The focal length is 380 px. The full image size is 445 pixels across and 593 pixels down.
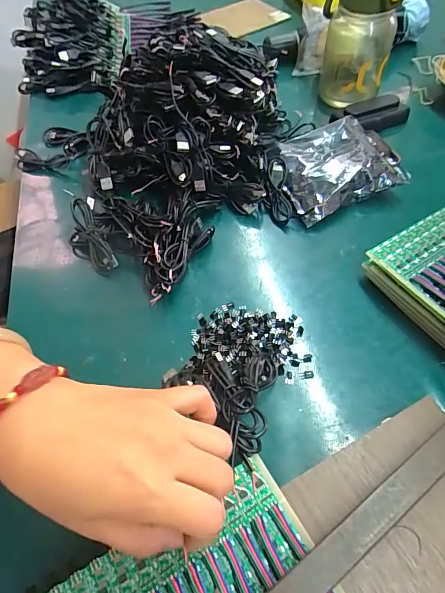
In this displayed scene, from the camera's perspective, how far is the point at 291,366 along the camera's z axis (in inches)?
13.30

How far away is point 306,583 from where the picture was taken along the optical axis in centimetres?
20.9

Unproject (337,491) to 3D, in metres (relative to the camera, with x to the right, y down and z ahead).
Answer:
(0.076, 0.129, 0.253)

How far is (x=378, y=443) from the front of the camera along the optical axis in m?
0.269

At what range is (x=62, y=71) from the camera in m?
0.600

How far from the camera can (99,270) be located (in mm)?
398

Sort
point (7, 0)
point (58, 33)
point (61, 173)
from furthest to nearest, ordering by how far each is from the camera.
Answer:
point (7, 0)
point (58, 33)
point (61, 173)

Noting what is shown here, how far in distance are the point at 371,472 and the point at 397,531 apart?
0.035 m

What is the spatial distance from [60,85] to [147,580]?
660 mm

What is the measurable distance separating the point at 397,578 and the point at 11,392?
0.243 metres

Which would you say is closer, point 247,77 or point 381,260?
point 381,260

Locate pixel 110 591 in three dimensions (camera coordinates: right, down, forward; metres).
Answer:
(-0.065, 0.170, 0.221)

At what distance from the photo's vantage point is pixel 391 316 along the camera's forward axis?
367 mm

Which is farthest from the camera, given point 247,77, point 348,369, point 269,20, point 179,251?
point 269,20

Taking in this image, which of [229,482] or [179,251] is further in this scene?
[179,251]

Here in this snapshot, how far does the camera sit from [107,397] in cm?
21.8

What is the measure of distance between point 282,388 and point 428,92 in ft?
1.678

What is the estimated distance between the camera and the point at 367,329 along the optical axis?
1.179 ft

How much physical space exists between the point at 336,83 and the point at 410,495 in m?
0.556

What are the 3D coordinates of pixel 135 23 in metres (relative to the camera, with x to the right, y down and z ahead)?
(-0.151, -0.472, 0.663)

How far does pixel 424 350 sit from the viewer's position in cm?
34.5

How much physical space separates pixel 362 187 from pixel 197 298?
23.2 centimetres

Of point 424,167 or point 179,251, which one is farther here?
point 424,167
